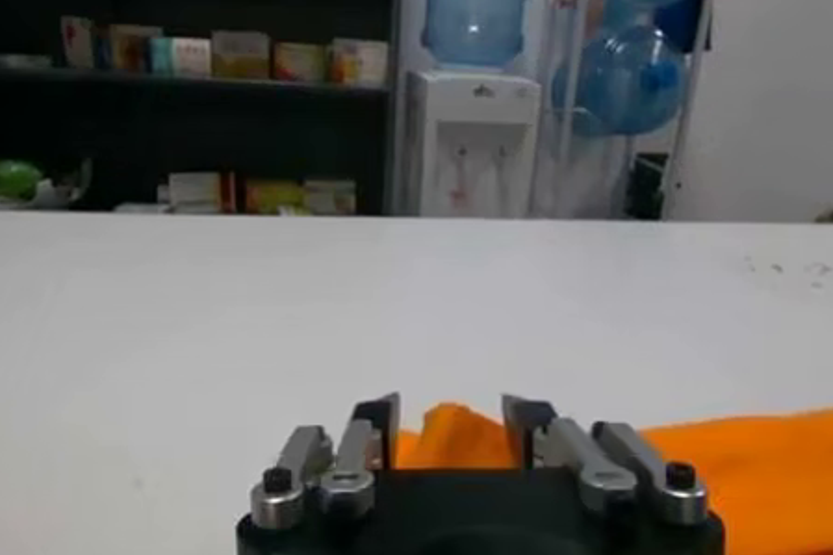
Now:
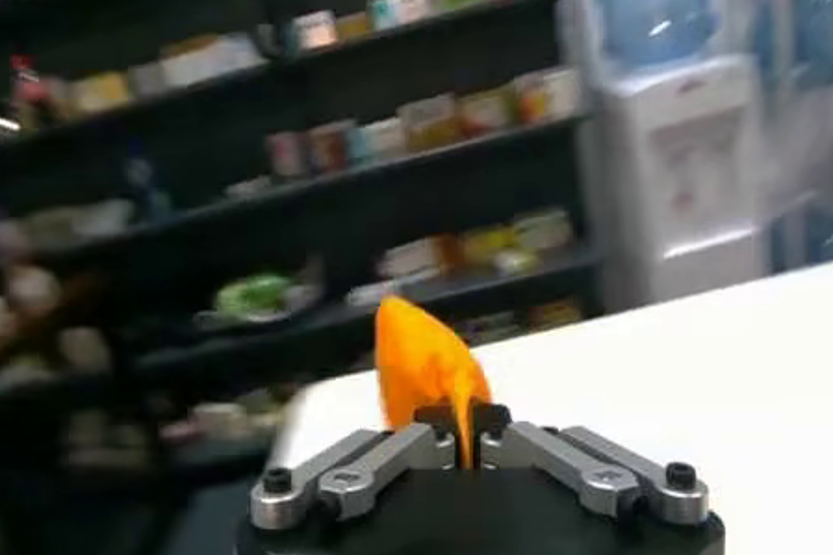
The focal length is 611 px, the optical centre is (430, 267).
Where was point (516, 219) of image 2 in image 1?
[308, 179]
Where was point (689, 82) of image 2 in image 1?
[482, 87]
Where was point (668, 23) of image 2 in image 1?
[480, 28]
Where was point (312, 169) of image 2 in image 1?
[101, 64]
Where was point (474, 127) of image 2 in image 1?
[285, 73]
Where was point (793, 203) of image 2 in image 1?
hidden
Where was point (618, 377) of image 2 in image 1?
[227, 254]
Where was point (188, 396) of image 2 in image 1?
out of view
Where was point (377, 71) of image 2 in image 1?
out of view
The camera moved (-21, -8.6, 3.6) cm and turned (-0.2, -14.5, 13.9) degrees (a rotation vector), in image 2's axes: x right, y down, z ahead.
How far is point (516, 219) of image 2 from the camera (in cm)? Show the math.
Match in image 1: (308, 179)
Lens distortion: small
With the camera's turn undone = (308, 179) rotated by (0.2, 14.5, -13.9) degrees = (445, 191)
Disparity in x = 445 - 516 = -71 px
Pixels from centre = 445 - 430 = 15 px
Depth = (focal length * move right - pixels from centre * move ahead) / disparity = (611 * (-21) - 15 * 3.6) / (-71) = (-12831 - 54) / (-71) = -12885 / (-71) = 181.5 cm
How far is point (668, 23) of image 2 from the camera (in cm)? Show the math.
Match in image 1: (480, 28)
Lens distortion: small
With the camera's turn undone = (480, 28) rotated by (0.2, 14.5, -13.9) degrees = (577, -9)
Disparity in x = 577 - 668 = -91 px
Pixels from centre = 577 - 430 = 147 px
Depth = (focal length * move right - pixels from centre * move ahead) / disparity = (611 * (-21) - 147 * 3.6) / (-91) = (-12831 - 529.2) / (-91) = -13360.2 / (-91) = 146.8 cm
